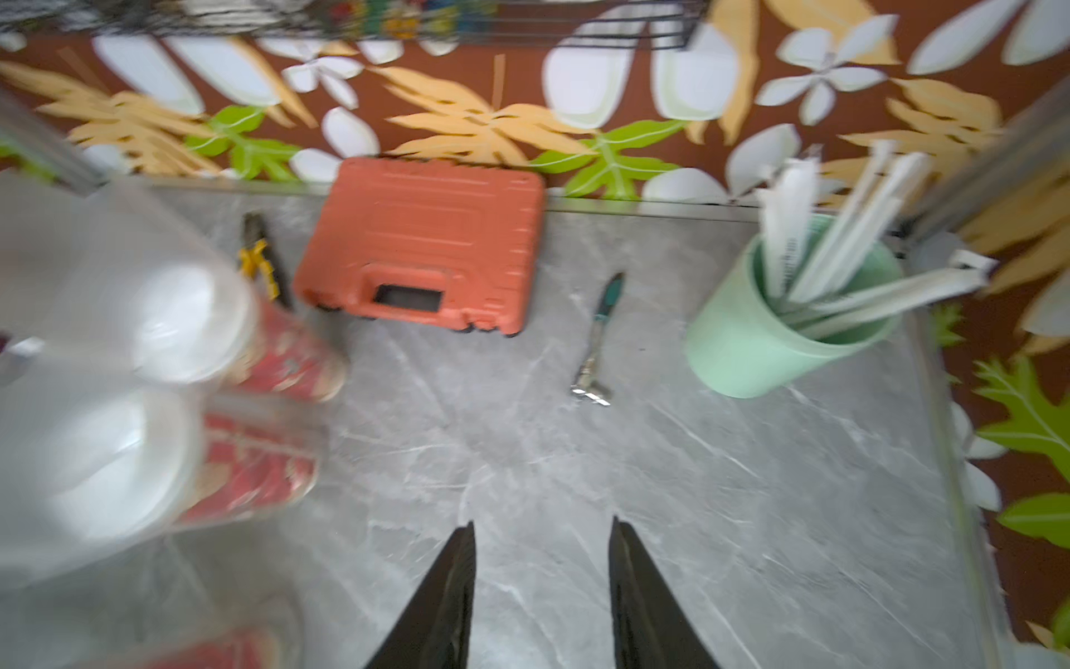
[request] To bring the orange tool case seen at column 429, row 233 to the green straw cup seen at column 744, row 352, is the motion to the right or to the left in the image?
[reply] right
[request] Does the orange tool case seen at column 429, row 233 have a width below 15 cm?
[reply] no
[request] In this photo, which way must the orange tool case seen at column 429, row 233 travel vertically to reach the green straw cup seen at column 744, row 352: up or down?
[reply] down
